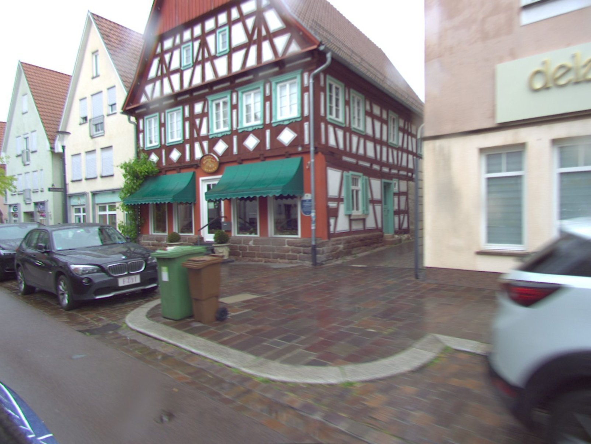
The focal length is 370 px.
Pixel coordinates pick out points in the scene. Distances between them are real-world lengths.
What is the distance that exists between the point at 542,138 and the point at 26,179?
3214 cm

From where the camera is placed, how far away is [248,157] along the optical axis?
12014 mm

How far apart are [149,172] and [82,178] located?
26.7ft

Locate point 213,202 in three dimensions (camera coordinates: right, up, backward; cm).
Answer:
(-303, 72, -1379)

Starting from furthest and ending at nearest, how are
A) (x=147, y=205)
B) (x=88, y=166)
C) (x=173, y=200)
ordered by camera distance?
(x=88, y=166), (x=147, y=205), (x=173, y=200)

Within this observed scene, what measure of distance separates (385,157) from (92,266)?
10.9 metres

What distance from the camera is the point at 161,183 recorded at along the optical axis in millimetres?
14496

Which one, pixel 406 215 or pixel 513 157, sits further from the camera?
pixel 406 215

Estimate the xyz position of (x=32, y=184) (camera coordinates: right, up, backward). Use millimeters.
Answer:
(-18741, 2580, -26960)

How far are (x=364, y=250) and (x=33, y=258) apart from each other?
9.11 metres

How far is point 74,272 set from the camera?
6699 mm

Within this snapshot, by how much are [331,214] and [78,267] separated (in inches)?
257

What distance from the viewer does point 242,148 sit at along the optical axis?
12.2 metres

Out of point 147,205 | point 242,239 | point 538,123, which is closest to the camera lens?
point 538,123

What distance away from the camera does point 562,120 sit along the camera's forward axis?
5.76 meters

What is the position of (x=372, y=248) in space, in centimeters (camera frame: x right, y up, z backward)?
(277, -93, -1306)

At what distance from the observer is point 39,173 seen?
26.2m

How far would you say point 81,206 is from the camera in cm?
2080

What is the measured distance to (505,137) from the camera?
6.34m

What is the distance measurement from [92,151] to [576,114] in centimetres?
2076

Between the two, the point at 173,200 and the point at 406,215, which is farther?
the point at 406,215

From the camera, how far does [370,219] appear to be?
1318 cm

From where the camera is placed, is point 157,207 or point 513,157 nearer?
point 513,157
